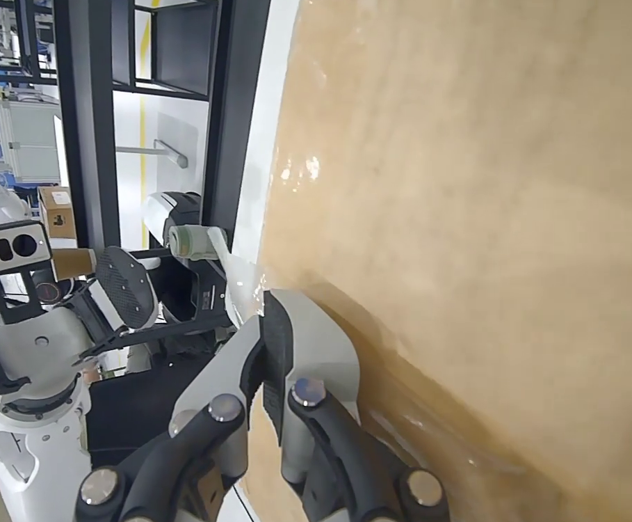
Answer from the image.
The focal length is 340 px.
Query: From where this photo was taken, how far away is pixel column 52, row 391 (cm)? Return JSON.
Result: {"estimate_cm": 22.5}
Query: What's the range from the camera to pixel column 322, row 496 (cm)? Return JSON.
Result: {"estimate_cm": 7.4}
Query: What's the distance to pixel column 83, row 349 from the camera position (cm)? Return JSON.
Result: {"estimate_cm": 22.2}
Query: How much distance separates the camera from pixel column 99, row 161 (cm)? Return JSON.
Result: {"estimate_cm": 43.2}
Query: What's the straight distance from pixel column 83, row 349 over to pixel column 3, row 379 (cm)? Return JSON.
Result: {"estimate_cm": 5.1}
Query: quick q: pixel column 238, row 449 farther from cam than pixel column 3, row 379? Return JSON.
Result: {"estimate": false}
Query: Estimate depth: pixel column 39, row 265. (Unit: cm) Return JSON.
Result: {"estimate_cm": 24.5}
